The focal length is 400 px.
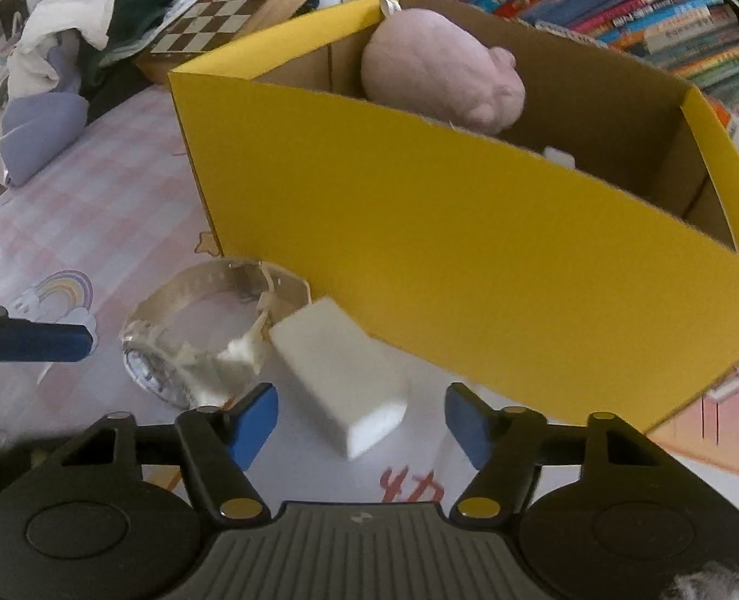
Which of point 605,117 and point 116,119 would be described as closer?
point 605,117

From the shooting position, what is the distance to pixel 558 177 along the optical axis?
0.090 metres

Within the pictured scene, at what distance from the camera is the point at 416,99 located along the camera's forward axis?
0.217m

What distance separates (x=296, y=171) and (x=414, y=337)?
0.087 m

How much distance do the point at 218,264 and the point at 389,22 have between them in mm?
183

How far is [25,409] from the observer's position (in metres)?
0.157

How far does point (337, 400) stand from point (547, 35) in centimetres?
26.4

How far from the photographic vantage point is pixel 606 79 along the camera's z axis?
0.698 ft

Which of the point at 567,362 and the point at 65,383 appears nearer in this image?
the point at 567,362

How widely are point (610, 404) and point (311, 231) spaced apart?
0.141 m

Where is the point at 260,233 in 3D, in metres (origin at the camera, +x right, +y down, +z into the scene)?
(-0.049, -0.030, 0.177)

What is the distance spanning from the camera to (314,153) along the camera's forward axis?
0.412 feet

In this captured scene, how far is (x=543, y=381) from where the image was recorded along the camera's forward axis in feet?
0.498

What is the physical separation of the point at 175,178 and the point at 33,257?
0.130 metres

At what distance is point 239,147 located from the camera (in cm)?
14.1

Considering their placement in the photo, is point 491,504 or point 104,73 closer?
point 491,504

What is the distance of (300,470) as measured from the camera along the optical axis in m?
0.155

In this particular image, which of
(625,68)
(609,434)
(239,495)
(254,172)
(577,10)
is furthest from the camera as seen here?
(577,10)

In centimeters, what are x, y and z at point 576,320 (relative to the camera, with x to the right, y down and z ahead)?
(6.8, 0.7, 12.0)

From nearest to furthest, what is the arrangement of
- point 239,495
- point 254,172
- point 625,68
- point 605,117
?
point 239,495 < point 254,172 < point 625,68 < point 605,117

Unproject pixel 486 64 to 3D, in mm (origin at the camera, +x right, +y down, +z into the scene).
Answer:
(66, -131, 193)

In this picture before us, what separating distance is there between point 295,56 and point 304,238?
109mm

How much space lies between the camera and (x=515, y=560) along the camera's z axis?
42mm
